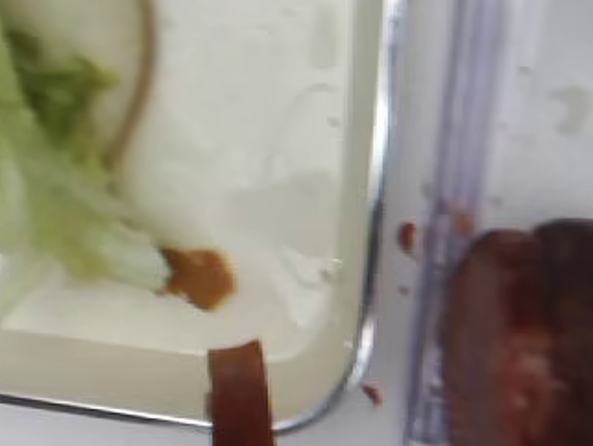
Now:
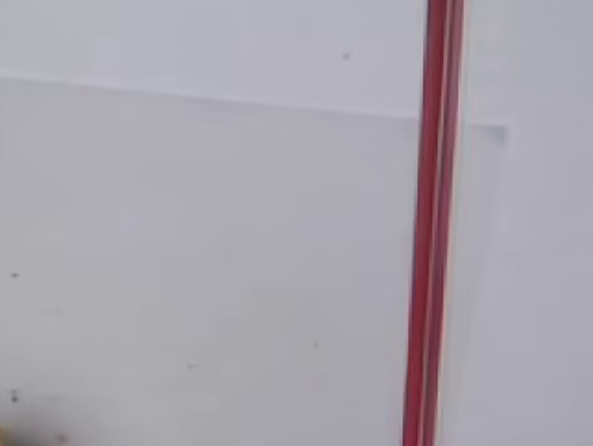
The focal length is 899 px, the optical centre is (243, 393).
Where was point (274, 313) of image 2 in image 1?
out of view
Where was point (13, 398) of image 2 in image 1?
out of view
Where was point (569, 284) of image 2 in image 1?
out of view
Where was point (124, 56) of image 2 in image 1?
out of view
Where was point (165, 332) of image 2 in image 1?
out of view
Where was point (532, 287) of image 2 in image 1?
out of view
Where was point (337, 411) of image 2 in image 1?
out of view
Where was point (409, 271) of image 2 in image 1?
out of view
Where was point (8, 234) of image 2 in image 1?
out of view
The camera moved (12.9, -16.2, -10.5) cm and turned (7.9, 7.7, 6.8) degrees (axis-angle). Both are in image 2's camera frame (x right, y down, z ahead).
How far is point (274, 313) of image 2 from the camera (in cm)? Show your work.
Same point in image 1: out of view, so can't triangulate
Depth ≈ 27.9 cm
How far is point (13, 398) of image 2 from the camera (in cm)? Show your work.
Same point in image 1: out of view, so can't triangulate
Depth ≈ 28.9 cm
